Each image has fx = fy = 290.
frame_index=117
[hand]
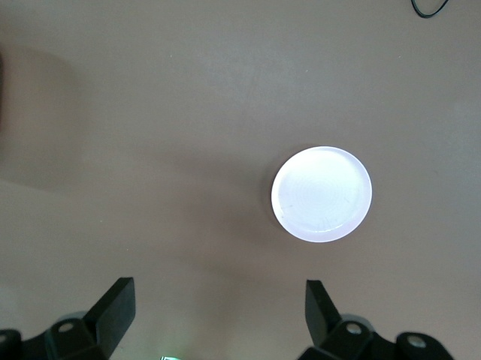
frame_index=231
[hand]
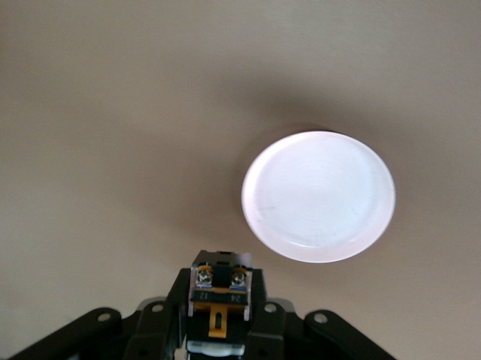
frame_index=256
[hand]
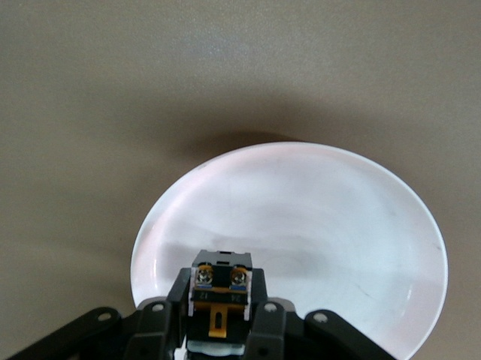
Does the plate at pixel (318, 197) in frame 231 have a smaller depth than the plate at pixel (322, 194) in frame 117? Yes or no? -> yes
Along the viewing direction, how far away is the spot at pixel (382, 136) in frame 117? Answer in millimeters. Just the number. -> 532
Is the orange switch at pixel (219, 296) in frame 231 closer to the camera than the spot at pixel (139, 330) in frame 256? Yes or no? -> no
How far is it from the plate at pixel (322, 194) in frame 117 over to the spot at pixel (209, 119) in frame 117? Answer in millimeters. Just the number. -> 255
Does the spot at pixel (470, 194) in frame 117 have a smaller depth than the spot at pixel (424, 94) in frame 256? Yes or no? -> no
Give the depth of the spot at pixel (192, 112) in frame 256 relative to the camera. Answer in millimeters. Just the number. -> 163
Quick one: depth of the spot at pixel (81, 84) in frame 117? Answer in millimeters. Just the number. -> 533
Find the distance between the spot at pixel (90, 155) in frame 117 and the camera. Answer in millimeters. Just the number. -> 562
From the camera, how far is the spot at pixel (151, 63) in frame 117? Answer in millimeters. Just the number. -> 520
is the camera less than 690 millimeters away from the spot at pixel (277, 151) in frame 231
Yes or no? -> yes
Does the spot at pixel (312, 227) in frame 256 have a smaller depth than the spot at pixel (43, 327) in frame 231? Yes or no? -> yes
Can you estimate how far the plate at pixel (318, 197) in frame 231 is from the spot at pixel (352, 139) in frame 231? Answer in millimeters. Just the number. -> 87
